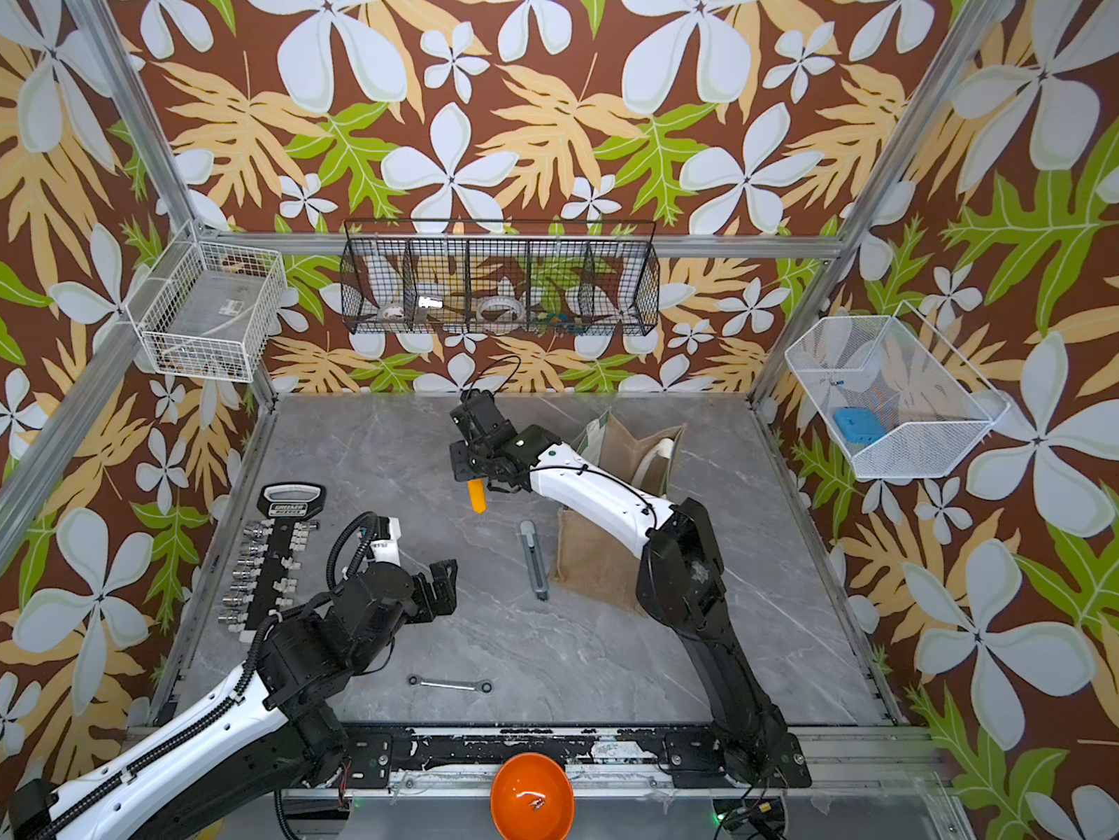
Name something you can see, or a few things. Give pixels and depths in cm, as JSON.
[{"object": "black socket set rail", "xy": [261, 574], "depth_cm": 93.3}, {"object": "orange bowl", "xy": [531, 796], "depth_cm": 72.0}, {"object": "black wire basket", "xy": [539, 278], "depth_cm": 98.2}, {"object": "blue object in basket", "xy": [857, 425], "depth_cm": 82.4}, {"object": "small silver wrench", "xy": [482, 686], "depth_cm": 82.1}, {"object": "white wire basket", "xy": [205, 309], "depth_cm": 86.1}]
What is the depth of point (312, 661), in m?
0.514
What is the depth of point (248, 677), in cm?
49.5
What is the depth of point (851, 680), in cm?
83.9
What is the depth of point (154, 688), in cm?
85.5
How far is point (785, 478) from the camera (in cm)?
113.1
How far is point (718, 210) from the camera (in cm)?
91.2
